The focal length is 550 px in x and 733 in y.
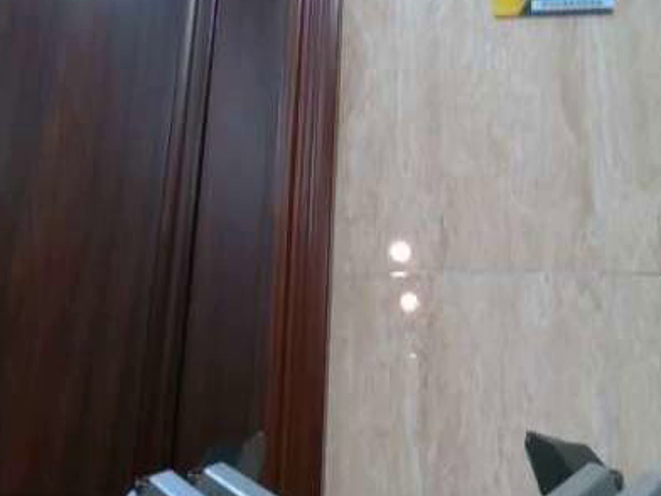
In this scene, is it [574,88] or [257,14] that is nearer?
[574,88]

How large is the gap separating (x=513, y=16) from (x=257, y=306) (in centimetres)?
38.0

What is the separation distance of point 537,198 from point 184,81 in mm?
473

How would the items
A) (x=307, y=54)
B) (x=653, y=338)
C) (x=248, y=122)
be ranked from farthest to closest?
(x=248, y=122), (x=307, y=54), (x=653, y=338)

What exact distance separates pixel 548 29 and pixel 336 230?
0.280 metres

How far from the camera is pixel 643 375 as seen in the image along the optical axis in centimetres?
47.6

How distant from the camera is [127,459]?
0.643 m

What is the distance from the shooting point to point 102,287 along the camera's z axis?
70.0cm

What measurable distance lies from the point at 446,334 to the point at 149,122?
1.503 ft

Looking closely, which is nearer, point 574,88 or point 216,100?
point 574,88

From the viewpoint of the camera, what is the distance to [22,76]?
2.620ft

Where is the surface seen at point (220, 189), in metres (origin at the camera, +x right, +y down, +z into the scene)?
(-0.138, -0.055, 0.704)

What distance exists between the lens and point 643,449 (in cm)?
46.2

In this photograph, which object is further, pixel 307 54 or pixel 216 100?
pixel 216 100

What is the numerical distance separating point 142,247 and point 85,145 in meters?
0.145

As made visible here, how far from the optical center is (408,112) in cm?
57.7

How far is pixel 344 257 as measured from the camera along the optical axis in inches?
21.59

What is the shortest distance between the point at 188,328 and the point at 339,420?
0.799ft

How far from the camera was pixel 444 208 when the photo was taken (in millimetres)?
545

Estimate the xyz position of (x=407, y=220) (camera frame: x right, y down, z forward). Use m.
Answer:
(0.078, -0.021, 0.548)

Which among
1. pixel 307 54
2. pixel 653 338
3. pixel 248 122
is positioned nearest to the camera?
pixel 653 338

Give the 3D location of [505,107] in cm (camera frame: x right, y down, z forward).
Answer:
(18.2, -11.0, 56.2)

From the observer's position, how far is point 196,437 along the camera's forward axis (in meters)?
0.634
